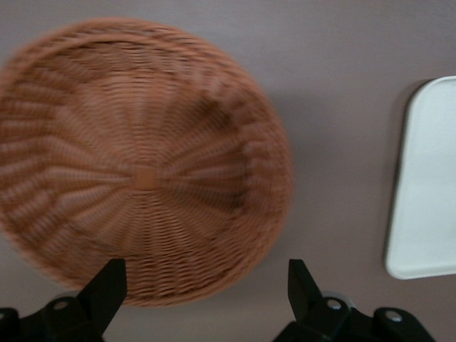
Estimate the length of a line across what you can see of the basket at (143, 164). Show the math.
True size: about 28.6 cm
Opposite edges: (146, 21), (146, 306)
Size in the image = 306 - 21 = 285 px
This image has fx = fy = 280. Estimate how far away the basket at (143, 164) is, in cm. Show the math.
Depth = focal length * true size / size in the image = 280 * 28.6 / 285 = 28.1 cm
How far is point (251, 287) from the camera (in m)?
0.380
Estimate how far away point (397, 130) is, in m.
0.314
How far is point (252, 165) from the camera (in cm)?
29.5
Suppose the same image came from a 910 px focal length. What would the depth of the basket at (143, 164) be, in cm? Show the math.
Depth = focal length * true size / size in the image = 910 * 28.6 / 285 = 91.3 cm
